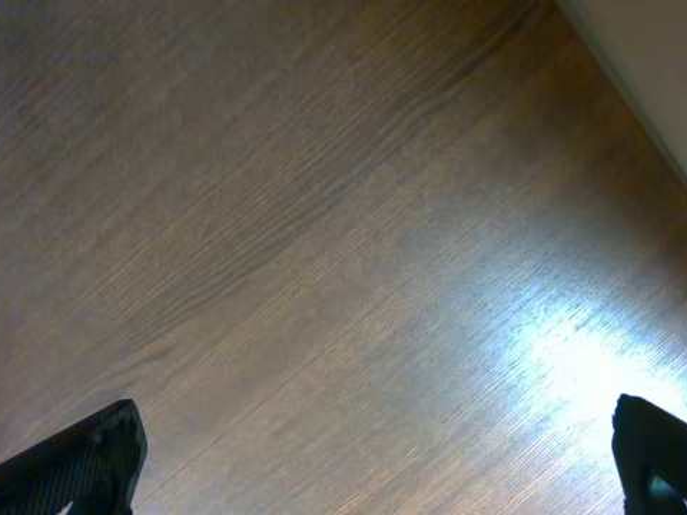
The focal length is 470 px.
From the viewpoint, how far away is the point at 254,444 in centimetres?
36.1

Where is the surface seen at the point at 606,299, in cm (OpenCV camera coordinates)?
(20.7, 3.3, 35.3)

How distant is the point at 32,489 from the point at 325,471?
0.328 meters

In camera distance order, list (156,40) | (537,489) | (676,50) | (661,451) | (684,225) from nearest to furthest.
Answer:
(661,451)
(676,50)
(156,40)
(684,225)
(537,489)

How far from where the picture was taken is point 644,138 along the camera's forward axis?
33.6 cm

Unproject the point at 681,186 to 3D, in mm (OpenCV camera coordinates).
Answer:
(261, -55, 342)

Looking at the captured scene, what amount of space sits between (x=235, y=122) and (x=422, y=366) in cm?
22.7

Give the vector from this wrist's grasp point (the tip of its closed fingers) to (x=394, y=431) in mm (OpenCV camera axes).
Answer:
(36, 102, 268)

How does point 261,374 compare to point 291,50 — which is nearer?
point 291,50

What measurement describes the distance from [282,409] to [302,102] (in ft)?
0.749

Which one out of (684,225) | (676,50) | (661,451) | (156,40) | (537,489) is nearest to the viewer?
(661,451)

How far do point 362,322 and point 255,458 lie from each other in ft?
0.444

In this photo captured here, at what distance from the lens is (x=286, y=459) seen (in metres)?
0.363

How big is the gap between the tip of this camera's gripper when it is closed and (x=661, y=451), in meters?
0.053

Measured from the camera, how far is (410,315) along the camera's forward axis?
1.150 feet

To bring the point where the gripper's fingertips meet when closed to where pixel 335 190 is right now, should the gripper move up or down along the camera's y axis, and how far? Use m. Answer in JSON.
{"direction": "up", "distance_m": 0.082}

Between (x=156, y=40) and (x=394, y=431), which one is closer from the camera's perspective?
(x=156, y=40)

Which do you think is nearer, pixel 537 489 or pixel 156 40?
pixel 156 40

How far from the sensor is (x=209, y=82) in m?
0.323

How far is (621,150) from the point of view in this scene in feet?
1.107

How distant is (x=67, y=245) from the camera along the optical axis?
336 mm

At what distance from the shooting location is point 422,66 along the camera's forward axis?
1.067ft

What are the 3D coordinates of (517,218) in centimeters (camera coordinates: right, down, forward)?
(13.1, -3.0, 34.2)

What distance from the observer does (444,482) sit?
1.216ft

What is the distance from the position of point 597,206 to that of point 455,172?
4.48 inches

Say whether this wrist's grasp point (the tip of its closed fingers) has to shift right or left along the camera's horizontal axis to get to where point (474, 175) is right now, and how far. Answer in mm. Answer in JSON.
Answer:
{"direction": "right", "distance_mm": 92}

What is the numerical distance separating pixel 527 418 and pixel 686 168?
8.91 inches
